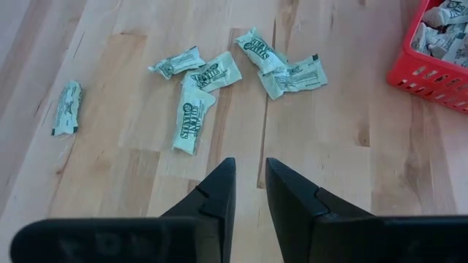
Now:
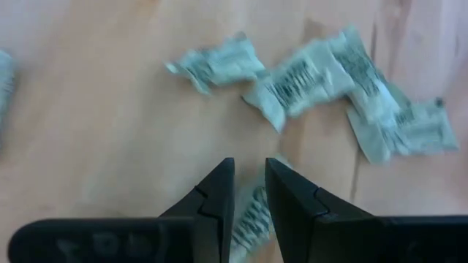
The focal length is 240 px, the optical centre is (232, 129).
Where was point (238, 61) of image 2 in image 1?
[188, 60]
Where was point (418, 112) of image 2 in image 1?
[303, 66]
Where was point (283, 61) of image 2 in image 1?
[217, 55]
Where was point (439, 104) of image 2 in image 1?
[314, 58]
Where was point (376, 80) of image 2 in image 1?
[267, 51]
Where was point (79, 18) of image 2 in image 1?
[107, 57]
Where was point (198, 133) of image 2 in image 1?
[172, 102]
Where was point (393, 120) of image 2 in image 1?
[286, 73]
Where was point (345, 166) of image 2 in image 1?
[258, 105]
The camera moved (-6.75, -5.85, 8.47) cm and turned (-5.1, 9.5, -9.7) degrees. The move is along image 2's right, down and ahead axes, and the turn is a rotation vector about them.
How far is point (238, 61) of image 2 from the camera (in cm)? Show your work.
Same point in image 1: (188, 60)
Lens distortion: small
Corrected for the turn = (188, 60) rotated by (5.1, -9.5, 9.7) degrees = (159, 22)
Parallax in x = 159 - 238 = -79 px
Pixels from centre = 159 - 232 = -73 px
Depth = (focal length * move right - pixels from centre * move ahead) / parallax = (240 * (-6.75) - (-73) * 8.47) / (-79) = (-1620 - (-618.31)) / (-79) = -1001.69 / (-79) = 12.7 cm
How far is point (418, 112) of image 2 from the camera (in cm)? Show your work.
Same point in image 1: (303, 66)
Lens distortion: small
Corrected for the turn = (303, 66) rotated by (5.1, -9.5, 9.7) degrees = (274, 55)
Parallax in x = 274 - 418 = -144 px
Pixels from centre = 274 - 232 = 42 px
Depth = (focal length * move right - pixels from centre * move ahead) / parallax = (240 * (-6.75) - 42 * 8.47) / (-144) = (-1620 - 355.74) / (-144) = -1975.74 / (-144) = 13.7 cm
